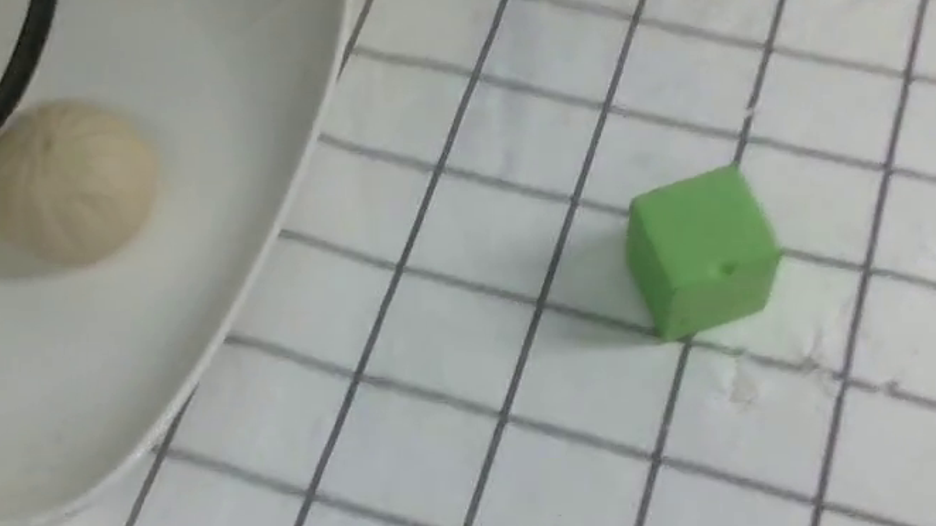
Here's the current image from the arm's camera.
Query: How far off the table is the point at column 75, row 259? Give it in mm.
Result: 23 mm
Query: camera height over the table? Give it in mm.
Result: 359 mm
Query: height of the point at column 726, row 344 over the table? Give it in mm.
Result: 0 mm
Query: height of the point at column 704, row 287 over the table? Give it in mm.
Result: 30 mm
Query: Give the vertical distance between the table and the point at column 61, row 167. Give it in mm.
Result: 51 mm
